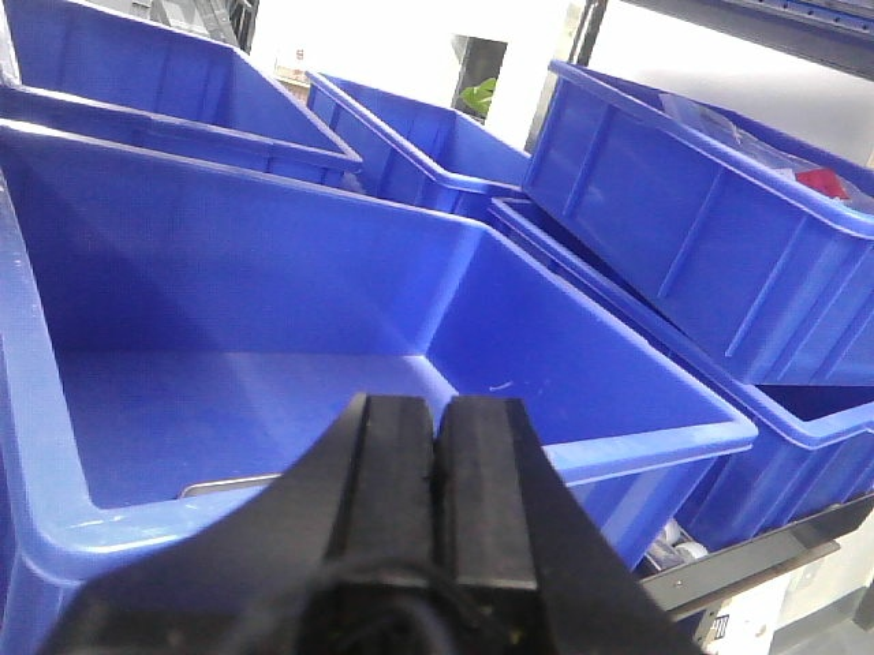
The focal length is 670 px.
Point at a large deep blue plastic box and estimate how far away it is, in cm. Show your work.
Location: (747, 258)
Endpoints: (661, 310), (750, 159)
Size in the image = √((750 − 661)² + (310 − 159)²) = 175 px
Real size ≈ 16.6 cm
Distance from the camera = focal length × real size / size in the image = 670 × 16.6 / 175 = 63.6 cm
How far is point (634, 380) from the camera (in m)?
0.55
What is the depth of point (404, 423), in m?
0.11
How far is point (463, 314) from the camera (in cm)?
70.3
